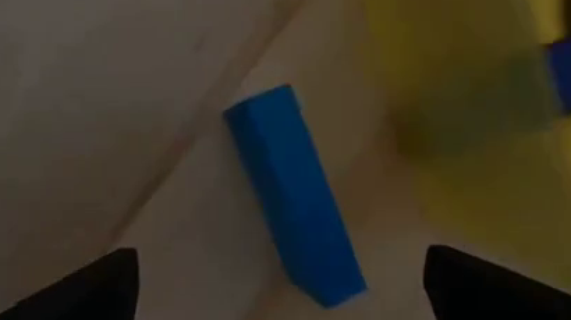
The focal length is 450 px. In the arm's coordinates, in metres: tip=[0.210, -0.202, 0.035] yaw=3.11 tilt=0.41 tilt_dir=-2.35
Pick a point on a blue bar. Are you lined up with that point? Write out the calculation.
Blue bar: pixel (295, 196)
Going straight down, the gripper lands at: (241, 238)
Offset right in the picture ≈ 0.007 m
Offset up in the picture ≈ 0.015 m
Picture right, in the arm's axes = (cos(yaw), sin(yaw)) = (cos(3.11), sin(3.11)) = (-1.000, 0.032)
Picture up, in the arm's axes = (-sin(yaw), cos(yaw)) = (-0.032, -1.000)
Move = offset right × picture right + offset up × picture up = 0.007 × (-1.000, 0.032) + 0.015 × (-0.032, -1.000) = (-0.007, -0.015) m
Goal = tip + move = (0.210, -0.202) + (-0.007, -0.015) = (0.203, -0.217) m
Length of the move = √((-0.007)² + (-0.015)²) = 0.017 m
Lined up (within 0.02 m)? 0.017 < 0.02, so yes
